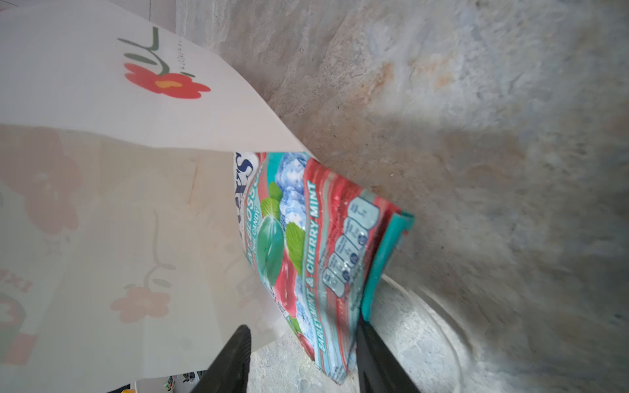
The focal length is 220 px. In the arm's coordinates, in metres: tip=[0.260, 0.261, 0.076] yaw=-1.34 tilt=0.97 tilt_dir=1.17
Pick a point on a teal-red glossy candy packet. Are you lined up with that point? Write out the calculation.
Teal-red glossy candy packet: pixel (322, 231)
Where the gripper would land, going straight down: (325, 326)
Offset right in the picture ≈ 0.007 m
Offset up in the picture ≈ 0.043 m
Picture right, in the arm's axes = (cos(yaw), sin(yaw)) = (cos(-1.34), sin(-1.34)) = (0.229, -0.973)
Picture up, in the arm's axes = (-sin(yaw), cos(yaw)) = (0.973, 0.229)
Move = offset right × picture right + offset up × picture up = 0.007 × (0.229, -0.973) + 0.043 × (0.973, 0.229) = (0.043, 0.003) m
New position = tip + move = (0.260, 0.261) + (0.043, 0.003) = (0.303, 0.264) m
Length of the move = √(0.043² + 0.003²) = 0.043 m
Lined up (within 0.02 m)? 0.043 ≥ 0.02, so no
